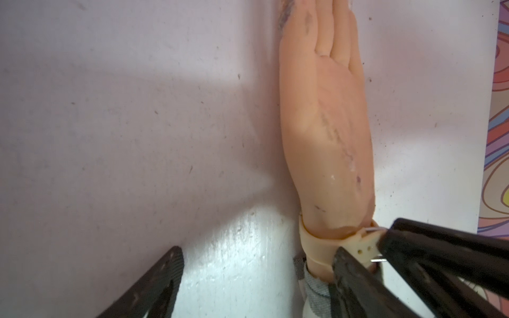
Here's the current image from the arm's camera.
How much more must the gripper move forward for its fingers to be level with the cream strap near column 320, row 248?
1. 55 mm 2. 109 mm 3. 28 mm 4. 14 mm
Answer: 4
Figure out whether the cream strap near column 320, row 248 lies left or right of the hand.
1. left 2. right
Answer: 2
